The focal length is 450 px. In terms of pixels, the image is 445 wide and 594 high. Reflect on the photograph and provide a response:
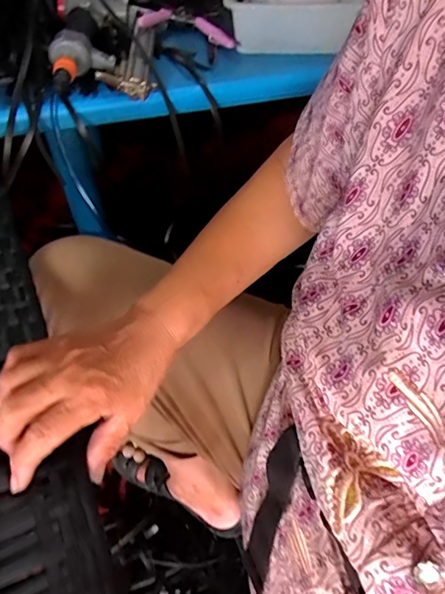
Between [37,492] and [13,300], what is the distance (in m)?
0.18

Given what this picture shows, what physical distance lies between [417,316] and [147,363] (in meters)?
0.22

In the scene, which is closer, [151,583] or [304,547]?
[304,547]

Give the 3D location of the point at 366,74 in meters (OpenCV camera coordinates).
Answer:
(0.080, -0.123, 0.245)

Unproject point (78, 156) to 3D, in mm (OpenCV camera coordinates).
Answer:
(-230, -225, 698)

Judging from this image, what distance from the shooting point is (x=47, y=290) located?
1.563 feet

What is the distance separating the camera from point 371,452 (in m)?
0.25

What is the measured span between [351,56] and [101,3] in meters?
0.55

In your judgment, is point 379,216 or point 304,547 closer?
point 379,216

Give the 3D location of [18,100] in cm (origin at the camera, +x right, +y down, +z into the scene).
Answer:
(-27.3, -26.2, 57.4)

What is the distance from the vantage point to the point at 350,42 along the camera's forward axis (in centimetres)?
26.2

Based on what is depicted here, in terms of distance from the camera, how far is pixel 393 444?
0.705 ft

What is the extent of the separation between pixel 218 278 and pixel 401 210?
192 millimetres

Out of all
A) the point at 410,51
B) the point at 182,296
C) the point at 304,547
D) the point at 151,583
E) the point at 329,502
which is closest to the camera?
the point at 410,51

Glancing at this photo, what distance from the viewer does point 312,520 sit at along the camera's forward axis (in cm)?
29.3

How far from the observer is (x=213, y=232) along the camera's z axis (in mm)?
417

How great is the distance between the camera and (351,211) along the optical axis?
0.26 meters

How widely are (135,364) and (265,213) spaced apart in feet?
0.59

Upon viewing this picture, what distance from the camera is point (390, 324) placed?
0.22 m

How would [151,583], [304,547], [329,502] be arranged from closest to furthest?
[329,502], [304,547], [151,583]

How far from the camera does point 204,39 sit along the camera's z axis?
0.69 metres

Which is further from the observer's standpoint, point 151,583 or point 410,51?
point 151,583

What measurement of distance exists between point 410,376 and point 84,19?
0.66 metres
